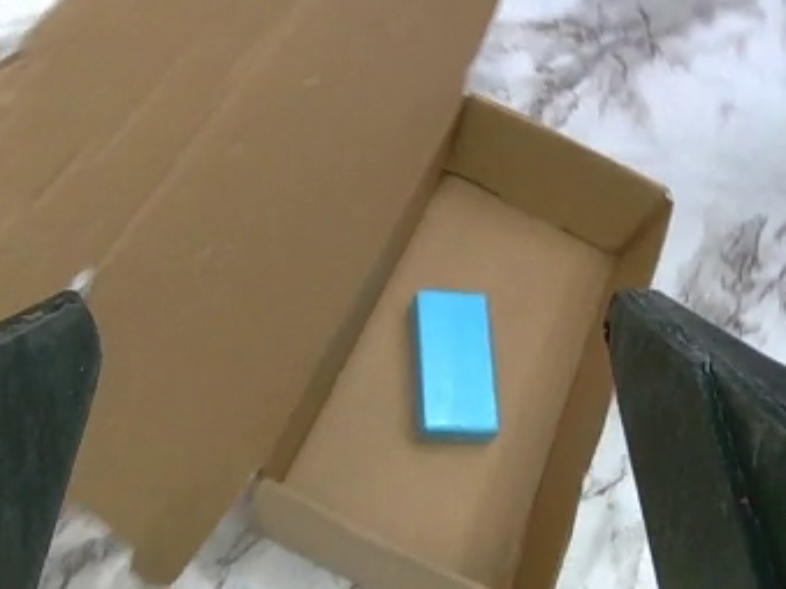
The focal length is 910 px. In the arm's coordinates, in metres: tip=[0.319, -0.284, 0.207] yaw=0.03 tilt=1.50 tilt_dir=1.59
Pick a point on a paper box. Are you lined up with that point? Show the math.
Paper box: at (226, 137)
Spot straight below the gripper: (251, 583)
Offset right in the picture ~ -0.025 m
Offset up in the picture ~ 0.091 m
Picture right, in the arm's axes = (cos(yaw), sin(yaw)) = (cos(0.03), sin(0.03)) = (1.000, 0.030)
Picture up, in the arm's axes = (-sin(yaw), cos(yaw)) = (-0.030, 1.000)
Move = offset right * picture right + offset up * picture up = -0.025 * (1.000, 0.030) + 0.091 * (-0.030, 1.000) = (-0.028, 0.090) m
Target = tip + move = (0.319, -0.284) + (-0.028, 0.090) = (0.291, -0.194) m
Distance to move = sqrt((-0.028)**2 + 0.090**2) = 0.094 m
Lined up (within 0.02 m)? 0.094 >= 0.02, so no
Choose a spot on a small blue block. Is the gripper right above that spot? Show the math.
Small blue block: at (457, 406)
Spot straight below the gripper: (251, 583)
Offset right in the picture ~ 0.069 m
Offset up in the picture ~ 0.061 m
Picture right, in the arm's axes = (cos(yaw), sin(yaw)) = (cos(0.03), sin(0.03)) = (1.000, 0.030)
Picture up, in the arm's axes = (-sin(yaw), cos(yaw)) = (-0.030, 1.000)
Move = offset right * picture right + offset up * picture up = 0.069 * (1.000, 0.030) + 0.061 * (-0.030, 1.000) = (0.067, 0.063) m
Target = tip + move = (0.319, -0.284) + (0.067, 0.063) = (0.386, -0.221) m
Distance to move = sqrt(0.067**2 + 0.063**2) = 0.092 m
Lined up (within 0.02 m)? 0.092 >= 0.02, so no
